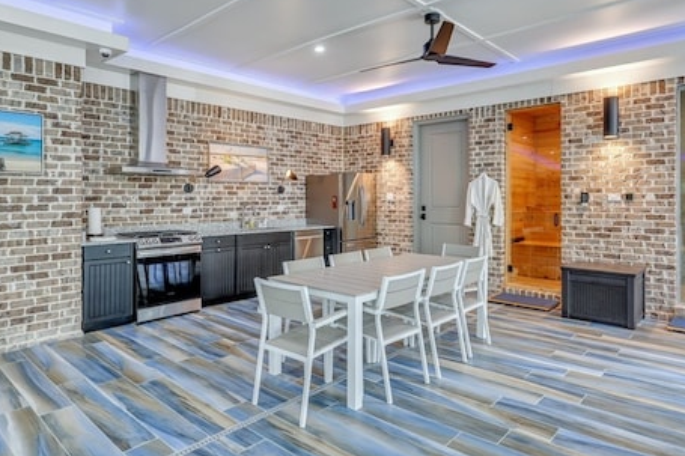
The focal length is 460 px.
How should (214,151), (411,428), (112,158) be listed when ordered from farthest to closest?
(214,151) > (112,158) > (411,428)

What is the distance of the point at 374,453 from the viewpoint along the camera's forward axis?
2515mm

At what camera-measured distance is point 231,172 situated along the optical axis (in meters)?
6.40

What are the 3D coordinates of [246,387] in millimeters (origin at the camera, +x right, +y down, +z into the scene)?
(-690, 1126, 3302)

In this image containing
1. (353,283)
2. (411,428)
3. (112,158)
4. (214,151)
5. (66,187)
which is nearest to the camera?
(411,428)

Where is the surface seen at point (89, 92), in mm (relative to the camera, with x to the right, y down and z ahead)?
(-2814, -1511, 4907)

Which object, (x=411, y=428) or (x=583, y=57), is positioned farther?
(x=583, y=57)

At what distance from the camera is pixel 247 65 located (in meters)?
5.52

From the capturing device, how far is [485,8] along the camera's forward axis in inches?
154

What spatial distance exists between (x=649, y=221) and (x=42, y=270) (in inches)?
244

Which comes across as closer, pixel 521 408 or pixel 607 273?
pixel 521 408

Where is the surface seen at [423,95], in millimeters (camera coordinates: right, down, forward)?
(1163, -1920, 6533)

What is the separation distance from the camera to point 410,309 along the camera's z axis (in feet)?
14.1

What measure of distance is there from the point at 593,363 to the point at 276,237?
3.94m

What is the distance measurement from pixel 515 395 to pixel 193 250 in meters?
3.69

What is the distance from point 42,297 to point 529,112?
6760 mm

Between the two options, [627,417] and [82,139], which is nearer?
[627,417]

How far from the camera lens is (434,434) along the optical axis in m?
2.71

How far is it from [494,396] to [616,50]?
4057 millimetres

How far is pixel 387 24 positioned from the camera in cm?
427

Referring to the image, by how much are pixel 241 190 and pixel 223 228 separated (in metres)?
0.63

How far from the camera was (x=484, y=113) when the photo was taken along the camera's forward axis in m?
6.27

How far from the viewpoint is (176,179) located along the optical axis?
5.78 m
